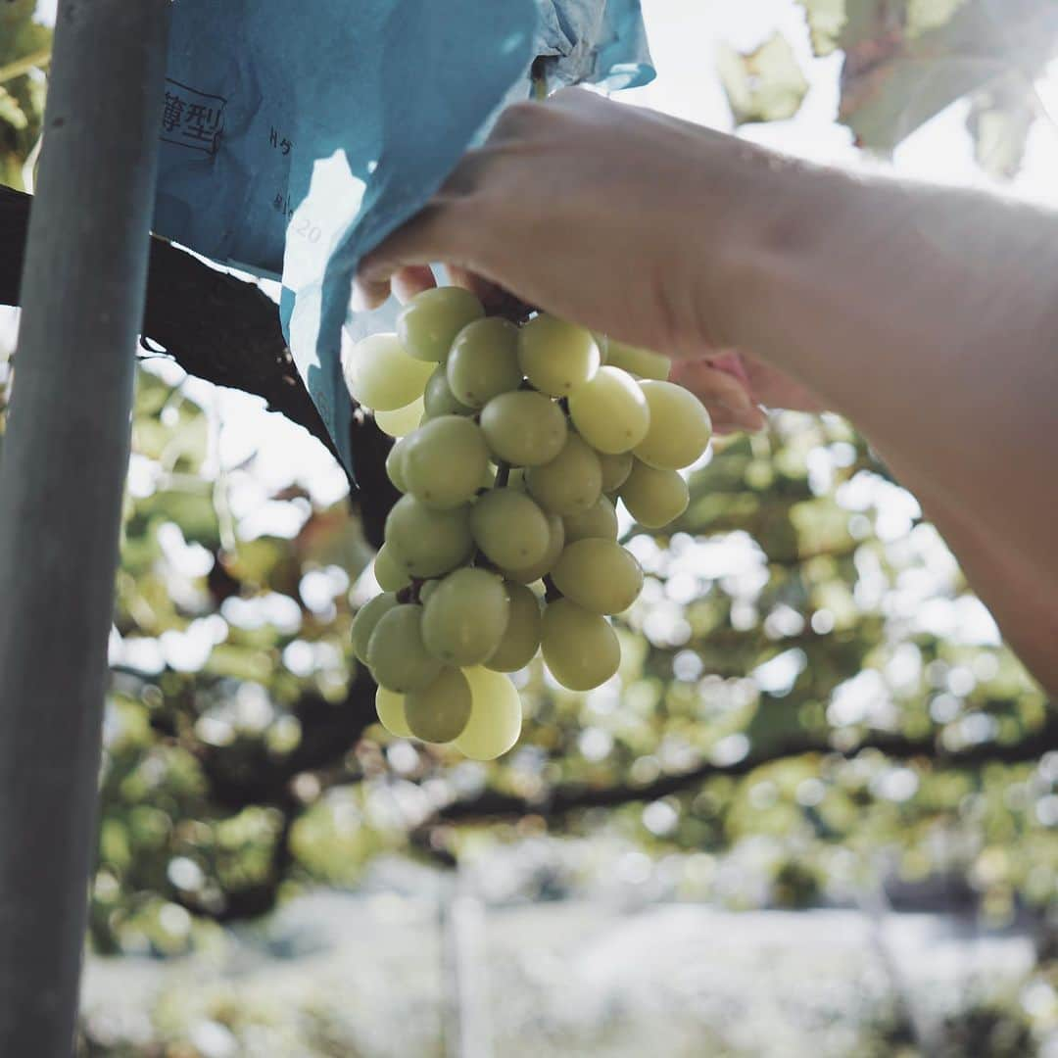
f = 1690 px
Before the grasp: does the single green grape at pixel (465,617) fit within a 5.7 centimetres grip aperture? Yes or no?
Yes
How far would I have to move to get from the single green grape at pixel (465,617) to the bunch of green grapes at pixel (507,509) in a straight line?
Approx. 3.9 centimetres
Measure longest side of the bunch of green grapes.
Approx. 14.4 centimetres
